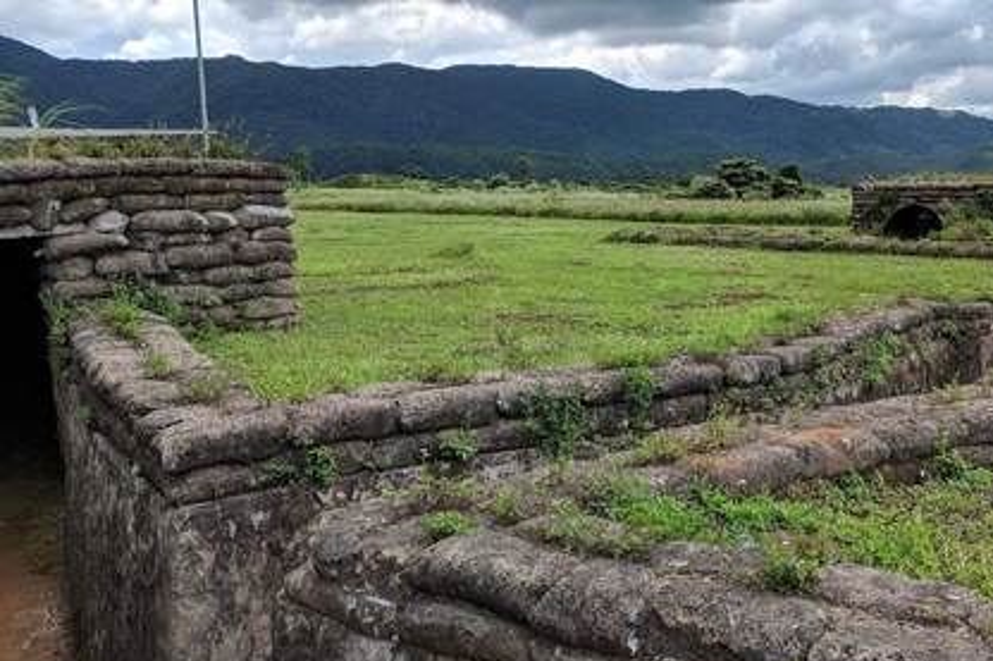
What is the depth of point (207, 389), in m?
5.95
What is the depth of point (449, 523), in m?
4.41
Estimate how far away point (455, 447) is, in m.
6.06
